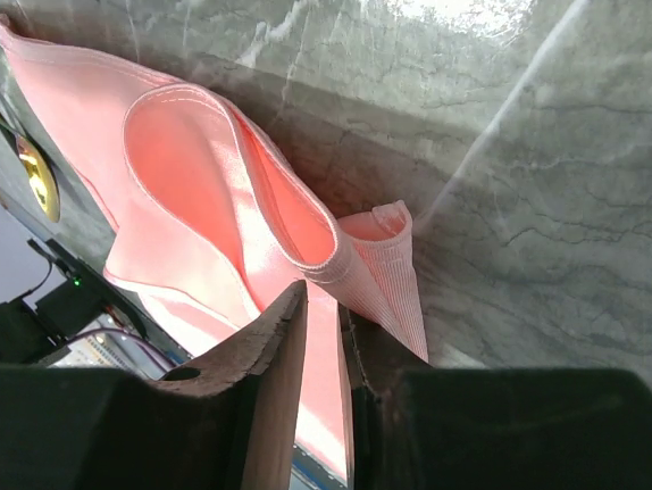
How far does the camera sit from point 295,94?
0.108m

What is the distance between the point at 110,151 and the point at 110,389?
211 millimetres

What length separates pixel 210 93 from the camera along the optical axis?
11.9cm

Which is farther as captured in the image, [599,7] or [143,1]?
[143,1]

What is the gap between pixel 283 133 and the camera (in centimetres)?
12.1

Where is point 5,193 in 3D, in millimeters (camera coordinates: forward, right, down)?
(653, -467, -75)

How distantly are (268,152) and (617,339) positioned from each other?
9.3 centimetres

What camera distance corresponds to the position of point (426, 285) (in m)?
0.122

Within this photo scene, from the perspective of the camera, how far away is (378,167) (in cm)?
10.5

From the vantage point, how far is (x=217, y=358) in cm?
8.5

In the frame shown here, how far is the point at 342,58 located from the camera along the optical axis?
0.092 meters

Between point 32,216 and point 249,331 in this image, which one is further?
point 32,216

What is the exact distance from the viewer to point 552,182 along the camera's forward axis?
78 mm

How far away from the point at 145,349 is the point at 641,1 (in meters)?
0.667

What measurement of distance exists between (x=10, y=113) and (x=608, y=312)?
368 millimetres

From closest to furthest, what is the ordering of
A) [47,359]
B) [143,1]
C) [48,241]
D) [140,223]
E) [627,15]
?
[627,15] < [143,1] < [140,223] < [47,359] < [48,241]

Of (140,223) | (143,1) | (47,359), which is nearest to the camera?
(143,1)

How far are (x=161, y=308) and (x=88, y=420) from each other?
0.331 meters

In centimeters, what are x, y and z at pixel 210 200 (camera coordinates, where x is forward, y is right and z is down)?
(16.7, -4.3, -1.7)

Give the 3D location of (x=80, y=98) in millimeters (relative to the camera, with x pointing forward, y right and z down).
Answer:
(186, -103, -61)

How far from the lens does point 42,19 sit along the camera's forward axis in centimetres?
17.7

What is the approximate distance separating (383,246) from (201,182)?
3.21 inches
